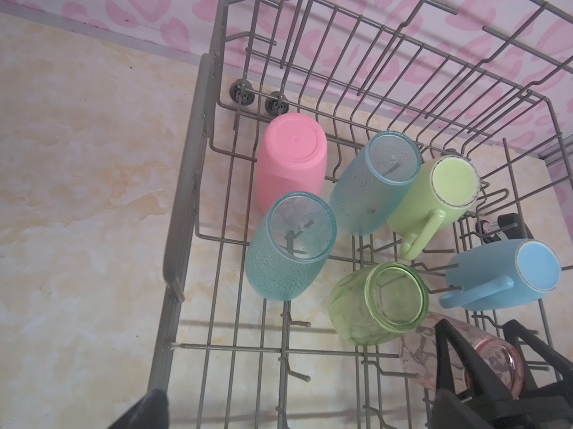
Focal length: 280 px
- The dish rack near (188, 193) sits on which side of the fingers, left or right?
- Left
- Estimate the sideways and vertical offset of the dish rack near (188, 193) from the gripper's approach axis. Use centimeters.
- Left 5.3 centimeters and up 4.8 centimeters
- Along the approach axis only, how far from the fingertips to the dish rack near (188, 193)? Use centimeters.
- 7.7 centimeters
